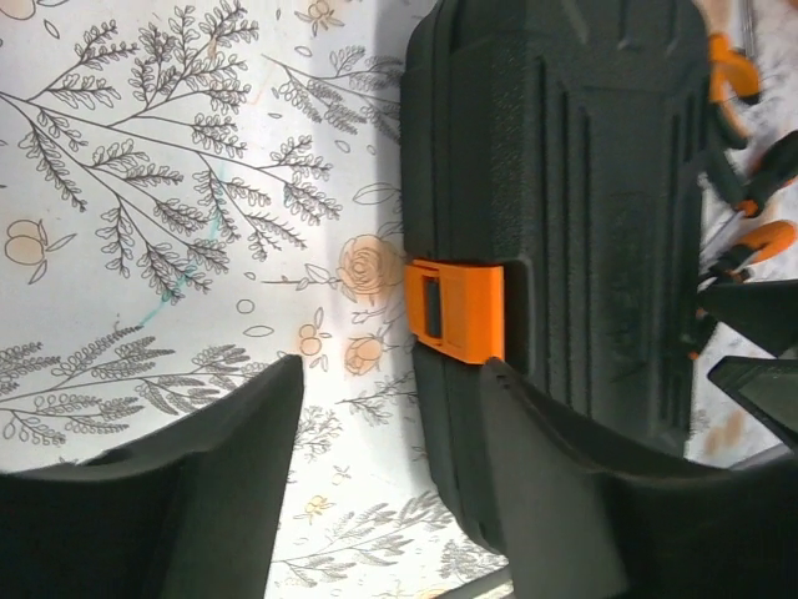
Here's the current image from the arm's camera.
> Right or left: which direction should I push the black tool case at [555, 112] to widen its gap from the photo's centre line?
right
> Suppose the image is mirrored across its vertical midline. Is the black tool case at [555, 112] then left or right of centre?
left
